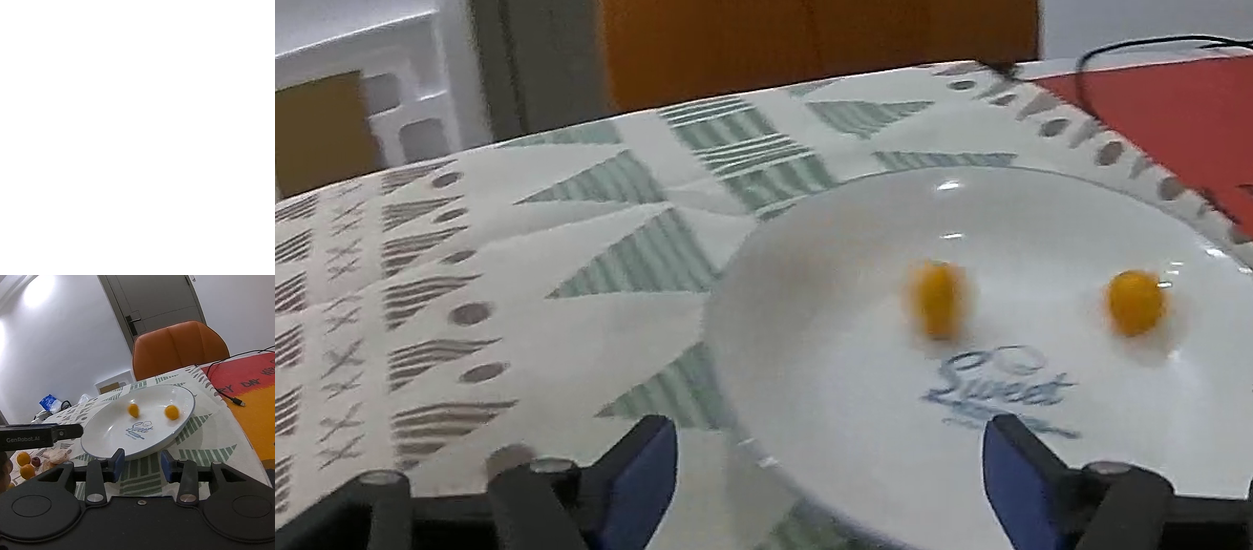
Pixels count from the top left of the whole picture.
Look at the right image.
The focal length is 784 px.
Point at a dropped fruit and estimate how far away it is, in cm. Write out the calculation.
Position in the image: (939, 296)
Endpoints: (937, 263), (937, 342)
Size in pixels = 342 − 263 = 79 px
True size ≈ 3.0 cm
Distance = focal length × true size / size in pixels = 784 × 3.0 / 79 = 29.8 cm
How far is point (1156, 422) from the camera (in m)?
0.26
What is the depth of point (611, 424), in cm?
25.8
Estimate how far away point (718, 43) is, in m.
0.69
